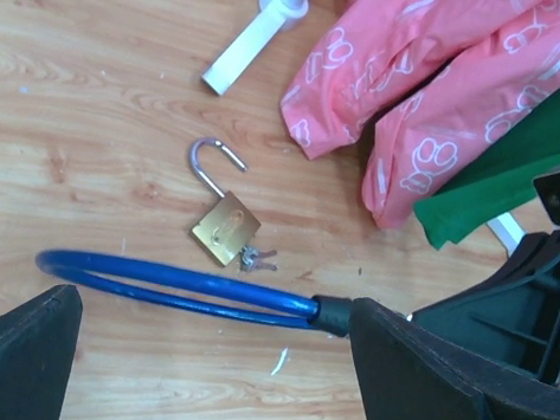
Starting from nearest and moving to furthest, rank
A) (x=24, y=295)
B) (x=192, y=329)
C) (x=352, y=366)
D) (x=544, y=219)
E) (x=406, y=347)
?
(x=406, y=347) → (x=24, y=295) → (x=192, y=329) → (x=352, y=366) → (x=544, y=219)

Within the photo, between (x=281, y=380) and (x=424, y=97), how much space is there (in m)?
0.30

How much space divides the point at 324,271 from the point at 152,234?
205mm

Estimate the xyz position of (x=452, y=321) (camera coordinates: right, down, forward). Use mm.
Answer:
(108, 70, 333)

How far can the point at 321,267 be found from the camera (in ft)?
1.91

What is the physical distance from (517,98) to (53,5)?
1.438 ft

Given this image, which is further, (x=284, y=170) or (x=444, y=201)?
(x=284, y=170)

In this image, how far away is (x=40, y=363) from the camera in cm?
11.0

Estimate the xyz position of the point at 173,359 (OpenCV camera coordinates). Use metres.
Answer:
(-0.098, 0.137, 0.455)

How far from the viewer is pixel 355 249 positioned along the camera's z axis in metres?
0.62

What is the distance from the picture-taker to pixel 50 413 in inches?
4.57

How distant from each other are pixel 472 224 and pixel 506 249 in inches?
11.62

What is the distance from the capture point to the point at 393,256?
0.65 metres

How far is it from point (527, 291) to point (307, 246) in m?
0.27

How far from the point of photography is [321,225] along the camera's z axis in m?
0.60

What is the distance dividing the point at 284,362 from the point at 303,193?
19.5 cm

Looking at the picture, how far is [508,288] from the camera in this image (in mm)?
336

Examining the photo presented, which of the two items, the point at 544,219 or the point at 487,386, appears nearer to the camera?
the point at 487,386

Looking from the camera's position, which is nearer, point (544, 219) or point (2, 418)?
point (2, 418)

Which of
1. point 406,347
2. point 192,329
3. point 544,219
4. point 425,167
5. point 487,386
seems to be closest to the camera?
point 487,386

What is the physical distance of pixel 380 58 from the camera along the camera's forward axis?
0.52 metres

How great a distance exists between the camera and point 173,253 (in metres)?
0.49

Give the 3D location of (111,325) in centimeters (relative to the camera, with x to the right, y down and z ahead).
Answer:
(-14.9, 10.3, 43.3)
